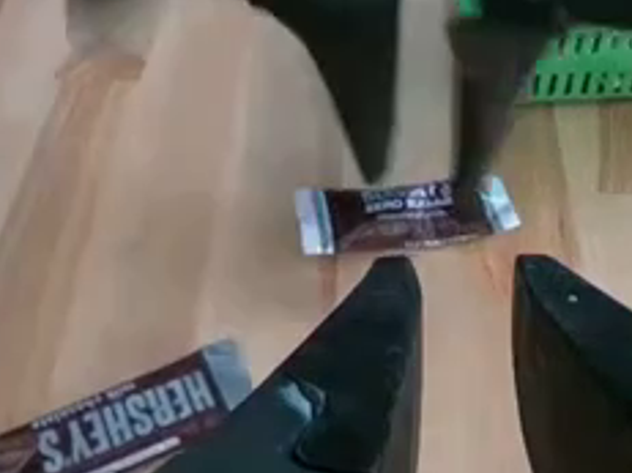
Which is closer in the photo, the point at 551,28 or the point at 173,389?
the point at 551,28

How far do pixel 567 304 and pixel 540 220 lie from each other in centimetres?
24.5

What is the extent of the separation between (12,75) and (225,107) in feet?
0.319

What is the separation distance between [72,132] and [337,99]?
0.127 m

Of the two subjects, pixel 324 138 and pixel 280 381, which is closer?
pixel 280 381

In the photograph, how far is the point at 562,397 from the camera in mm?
86

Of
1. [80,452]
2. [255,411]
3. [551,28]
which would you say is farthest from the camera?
[80,452]

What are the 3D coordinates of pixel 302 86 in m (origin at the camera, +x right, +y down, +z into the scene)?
(-0.005, -0.065, 0.381)

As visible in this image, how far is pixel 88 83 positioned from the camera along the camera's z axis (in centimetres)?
39.0

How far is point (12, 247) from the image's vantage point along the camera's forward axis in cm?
33.3

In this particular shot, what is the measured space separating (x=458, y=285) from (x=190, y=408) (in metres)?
0.098

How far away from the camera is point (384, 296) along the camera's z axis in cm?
9.2

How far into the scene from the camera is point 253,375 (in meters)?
0.293

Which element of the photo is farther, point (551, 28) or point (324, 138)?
point (324, 138)

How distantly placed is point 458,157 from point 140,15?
19.8 cm

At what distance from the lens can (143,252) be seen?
0.327 metres

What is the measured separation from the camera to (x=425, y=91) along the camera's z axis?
37.5 cm

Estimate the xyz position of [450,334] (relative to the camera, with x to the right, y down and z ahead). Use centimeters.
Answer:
(4.5, 3.2, 29.8)

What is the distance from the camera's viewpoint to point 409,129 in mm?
361

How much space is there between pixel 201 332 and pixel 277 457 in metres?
0.244

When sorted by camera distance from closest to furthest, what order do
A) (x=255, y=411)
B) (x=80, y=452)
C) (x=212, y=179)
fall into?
1. (x=255, y=411)
2. (x=80, y=452)
3. (x=212, y=179)

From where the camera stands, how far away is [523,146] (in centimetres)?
35.1

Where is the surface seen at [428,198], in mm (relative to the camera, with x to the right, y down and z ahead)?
(43, -15, 334)
